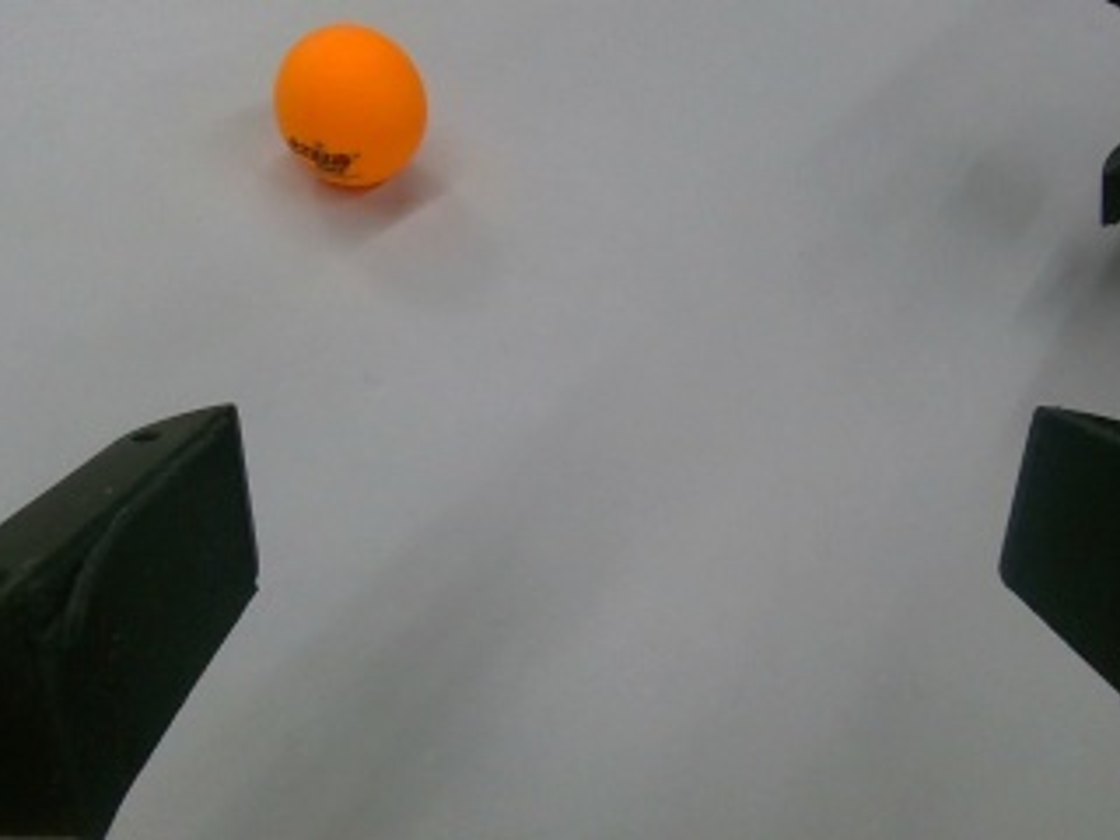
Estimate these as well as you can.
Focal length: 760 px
> Grasp planning: width of the orange ball at (348, 85)? I need it in millimetres. Roughly is fine.
39 millimeters
